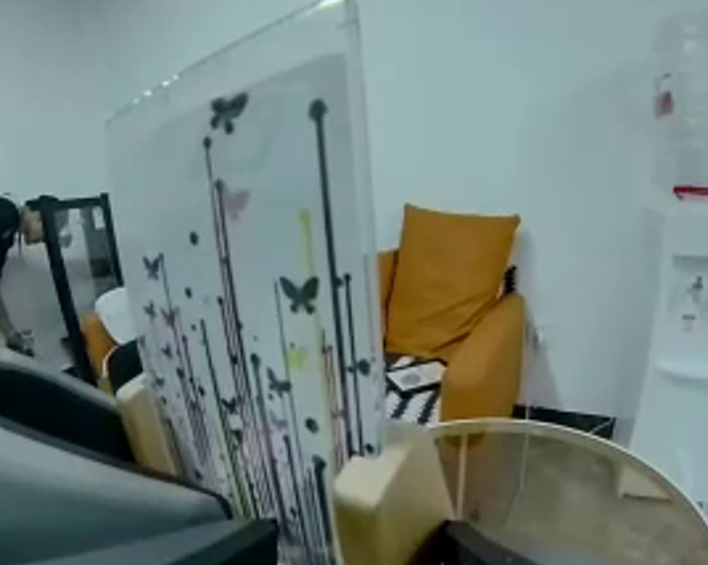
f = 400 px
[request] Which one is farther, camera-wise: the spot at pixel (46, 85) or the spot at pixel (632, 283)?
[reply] The spot at pixel (46, 85), it's more distant.
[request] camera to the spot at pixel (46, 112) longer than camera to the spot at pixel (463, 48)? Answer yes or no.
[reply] yes
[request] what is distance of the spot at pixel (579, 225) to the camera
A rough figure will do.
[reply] Estimated at 4 ft.
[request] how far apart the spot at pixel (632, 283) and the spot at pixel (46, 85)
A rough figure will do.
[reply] approx 10 ft
